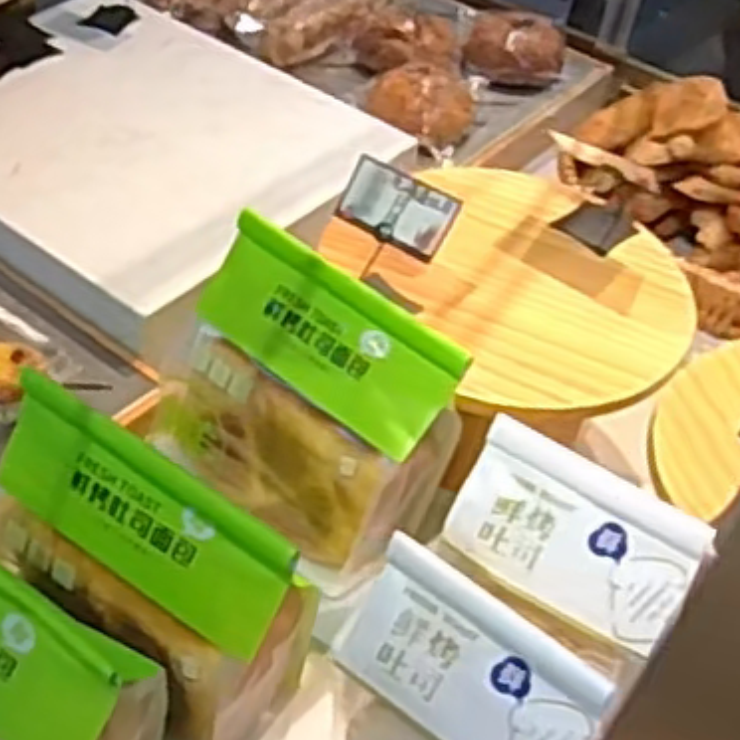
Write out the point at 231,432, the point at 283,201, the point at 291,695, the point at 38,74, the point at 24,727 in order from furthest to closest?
the point at 38,74, the point at 283,201, the point at 231,432, the point at 291,695, the point at 24,727

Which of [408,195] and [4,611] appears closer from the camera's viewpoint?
[4,611]

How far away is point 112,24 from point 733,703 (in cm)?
116.5

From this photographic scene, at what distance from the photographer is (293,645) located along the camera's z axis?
0.749 metres

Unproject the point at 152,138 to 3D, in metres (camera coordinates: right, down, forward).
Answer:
(-0.205, -0.217, 1.068)

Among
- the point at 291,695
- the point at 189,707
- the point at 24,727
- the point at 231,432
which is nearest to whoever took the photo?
the point at 24,727

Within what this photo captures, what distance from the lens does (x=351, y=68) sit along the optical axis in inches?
50.71

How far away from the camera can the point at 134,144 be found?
3.474 feet

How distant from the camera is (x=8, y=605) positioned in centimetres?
60.1

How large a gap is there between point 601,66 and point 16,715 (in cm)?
103.6

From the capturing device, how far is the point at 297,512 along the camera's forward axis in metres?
0.846

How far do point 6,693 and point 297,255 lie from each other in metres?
0.371

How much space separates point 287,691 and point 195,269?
34.7cm

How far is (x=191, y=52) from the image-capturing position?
1.211 meters

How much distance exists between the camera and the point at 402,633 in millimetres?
646

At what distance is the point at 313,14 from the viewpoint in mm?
1295

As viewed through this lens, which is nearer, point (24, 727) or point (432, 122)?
point (24, 727)

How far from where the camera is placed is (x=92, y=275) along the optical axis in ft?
3.056

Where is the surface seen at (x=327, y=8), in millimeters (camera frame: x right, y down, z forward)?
(-52, -408, 1319)

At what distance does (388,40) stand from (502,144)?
166 millimetres

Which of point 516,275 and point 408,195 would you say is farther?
point 516,275

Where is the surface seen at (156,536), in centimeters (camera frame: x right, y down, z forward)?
(-12.7, 9.8, 67.4)

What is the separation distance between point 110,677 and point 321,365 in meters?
0.315
